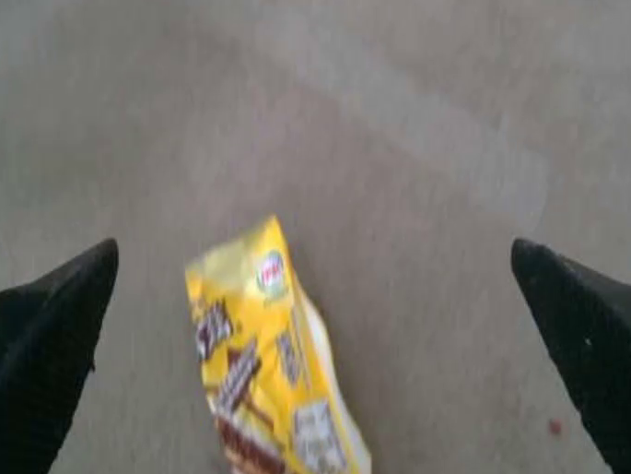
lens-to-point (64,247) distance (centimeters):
28.9
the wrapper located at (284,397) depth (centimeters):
24.8
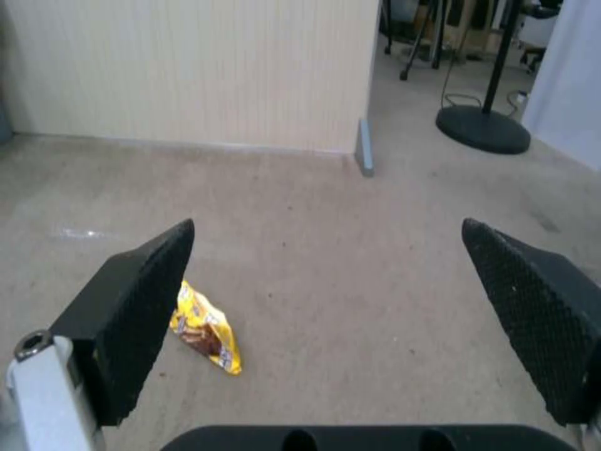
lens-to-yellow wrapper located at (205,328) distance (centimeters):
57.3
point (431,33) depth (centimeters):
280.2
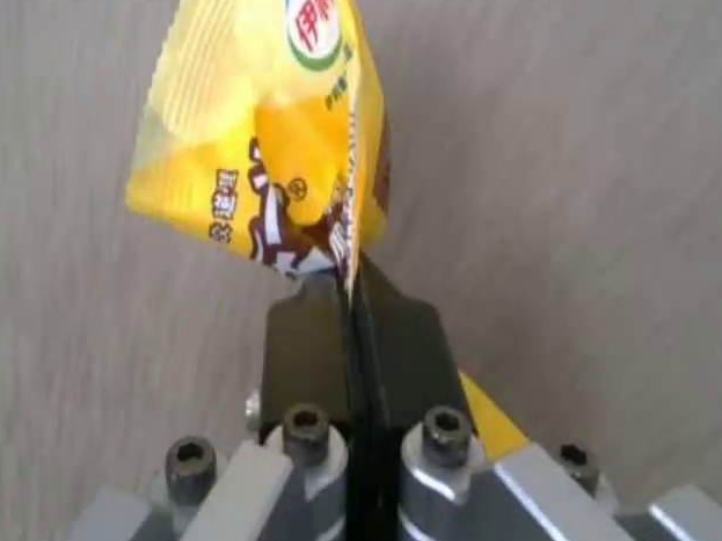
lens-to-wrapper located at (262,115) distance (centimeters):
12.8
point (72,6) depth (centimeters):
17.8
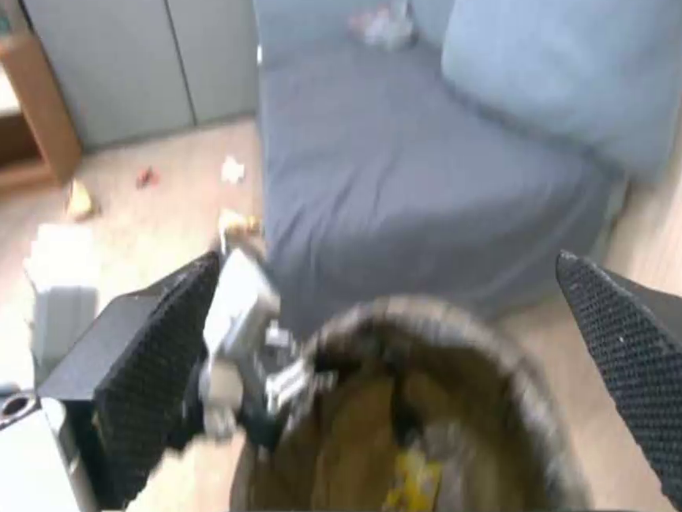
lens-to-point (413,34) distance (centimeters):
150.7
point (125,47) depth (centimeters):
183.5
